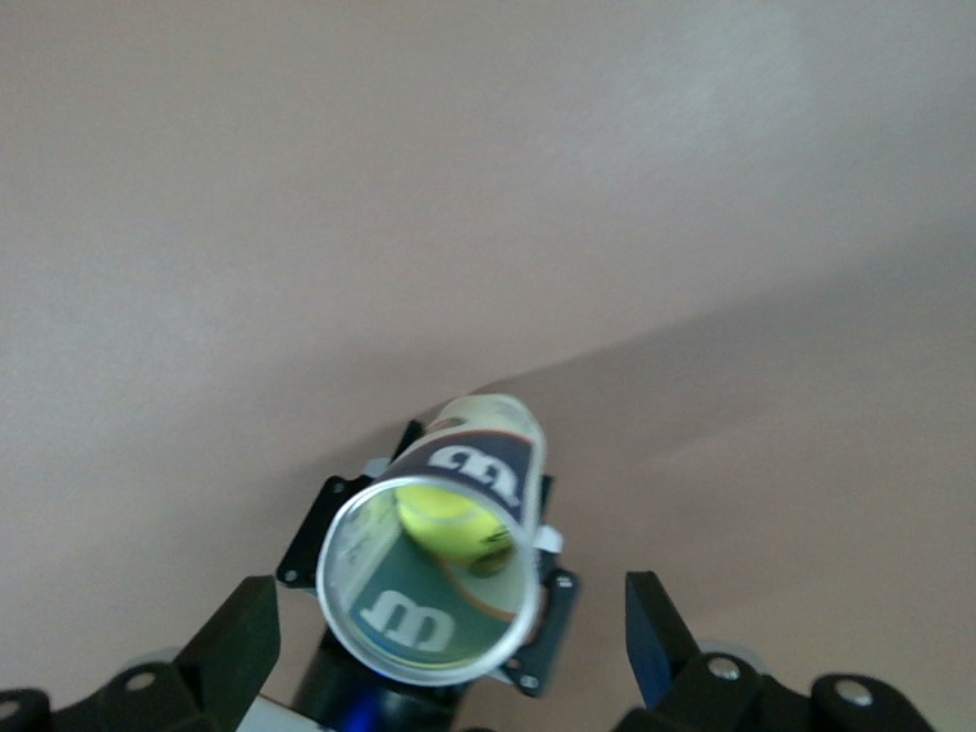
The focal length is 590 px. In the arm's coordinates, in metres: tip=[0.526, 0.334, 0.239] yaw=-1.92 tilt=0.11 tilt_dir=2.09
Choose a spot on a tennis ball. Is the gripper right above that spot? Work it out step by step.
Tennis ball: pixel (449, 520)
Where the gripper would land: (496, 387)
Offset right in the picture ≈ -0.013 m
Offset up in the picture ≈ -0.025 m
Picture right, in the arm's axes = (cos(yaw), sin(yaw)) = (cos(-1.92), sin(-1.92)) = (-0.342, -0.940)
Picture up, in the arm's axes = (-sin(yaw), cos(yaw)) = (0.940, -0.342)
Move = offset right × picture right + offset up × picture up = -0.013 × (-0.342, -0.940) + (-0.025) × (0.940, -0.342) = (-0.019, 0.021) m
New position = tip + move = (0.526, 0.334) + (-0.019, 0.021) = (0.507, 0.355) m
Distance to move = √((-0.019)² + 0.021²) = 0.028 m
Lined up (within 0.02 m)? 0.028 ≥ 0.02, so no
